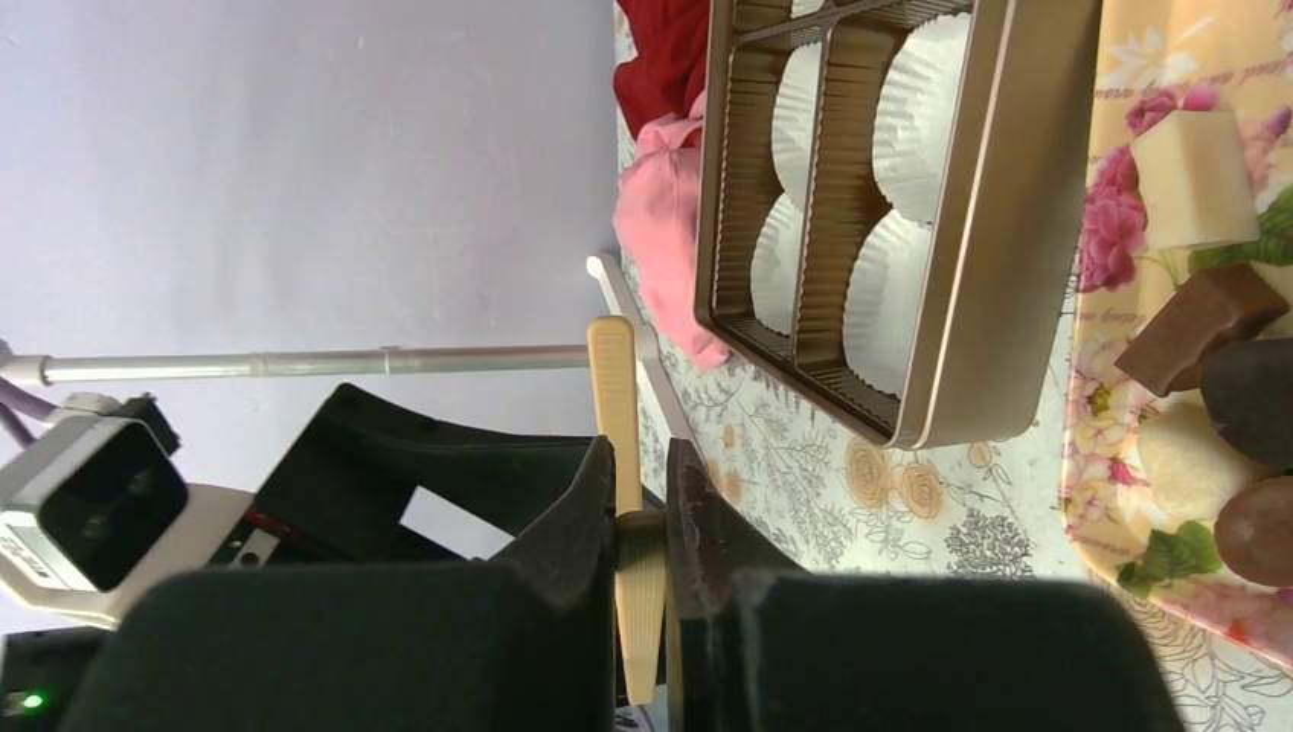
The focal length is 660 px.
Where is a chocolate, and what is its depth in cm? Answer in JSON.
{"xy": [1254, 522], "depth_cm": 16.5}
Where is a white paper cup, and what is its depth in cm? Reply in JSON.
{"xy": [923, 83], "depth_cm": 27.9}
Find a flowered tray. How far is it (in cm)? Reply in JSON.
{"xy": [1191, 54], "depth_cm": 18.6}
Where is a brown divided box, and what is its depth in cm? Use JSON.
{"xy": [1008, 221], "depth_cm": 21.4}
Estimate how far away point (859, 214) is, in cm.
30.6
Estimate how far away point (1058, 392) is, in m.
0.238
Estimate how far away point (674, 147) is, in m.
0.405
